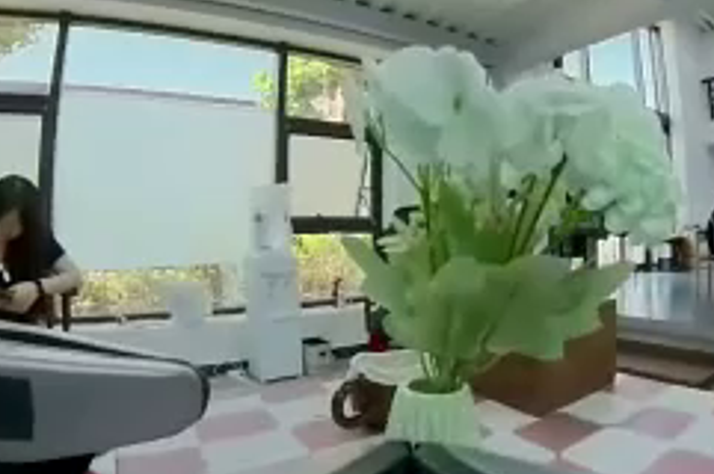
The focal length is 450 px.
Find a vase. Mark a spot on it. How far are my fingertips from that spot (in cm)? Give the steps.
Where the fingertips would meet: at (389, 435), depth ≈ 10.7 cm
Vase: at (422, 416), depth ≈ 20.5 cm
Forward = object depth - fingertip depth = 20.5 - 10.7 = 9.8 cm
Right of the fingertips ≈ 1.0 cm
Down from the fingertips ≈ 3.9 cm
Total distance = sqrt(forward^2 + right^2 + down^2) = sqrt(9.8^2 + 1.0^2 + 3.9^2) = 10.6 cm
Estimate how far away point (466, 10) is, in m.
3.661
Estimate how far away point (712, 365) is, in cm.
257.2
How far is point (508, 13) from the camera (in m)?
3.708
